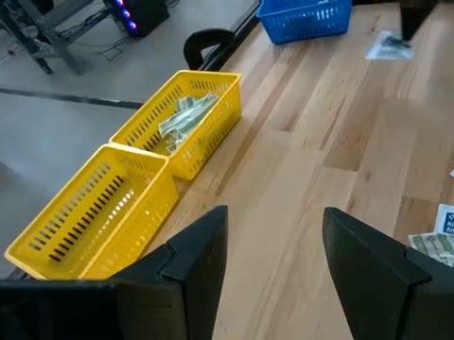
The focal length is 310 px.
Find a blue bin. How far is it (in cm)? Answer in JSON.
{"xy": [296, 19], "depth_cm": 50.5}
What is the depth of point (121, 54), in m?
3.157
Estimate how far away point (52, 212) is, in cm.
32.8
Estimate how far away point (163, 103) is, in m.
0.430
